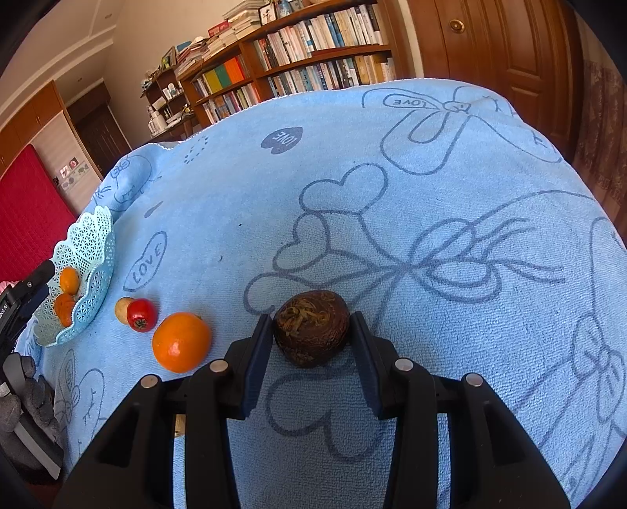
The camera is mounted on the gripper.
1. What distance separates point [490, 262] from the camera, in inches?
4.6 inches
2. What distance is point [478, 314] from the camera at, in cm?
10.3 centimetres
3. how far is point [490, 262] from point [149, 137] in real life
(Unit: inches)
172.6 inches
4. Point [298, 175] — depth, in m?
0.227 metres
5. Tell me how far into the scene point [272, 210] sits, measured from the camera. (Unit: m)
0.205 metres
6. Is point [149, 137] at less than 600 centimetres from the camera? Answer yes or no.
Yes
